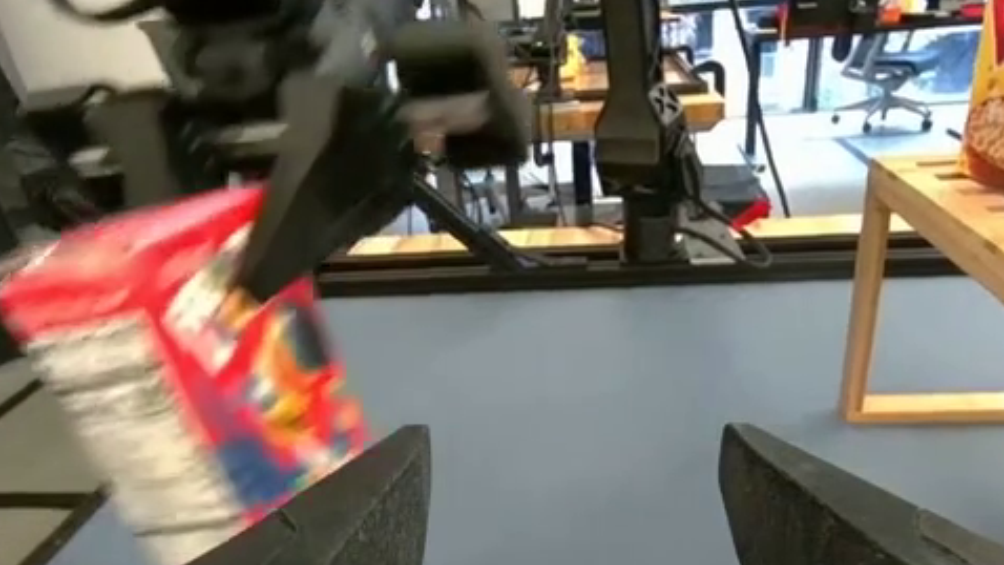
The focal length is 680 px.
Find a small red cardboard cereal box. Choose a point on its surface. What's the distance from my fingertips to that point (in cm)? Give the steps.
Where the fingertips would meet: pixel (593, 460), depth ≈ 10.9 cm
Small red cardboard cereal box: pixel (192, 372), depth ≈ 18.1 cm
Forward = object depth - fingertip depth = 18.1 - 10.9 = 7.2 cm
Right of the fingertips ≈ -10.0 cm
Down from the fingertips ≈ -1.1 cm
Total distance = √(forward² + right² + down²) = √(7.2² + (-10.0)² + (-1.1)²) = 12.4 cm
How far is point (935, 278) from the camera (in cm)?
62.3
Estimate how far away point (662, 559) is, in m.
0.356
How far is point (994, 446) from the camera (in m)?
0.411
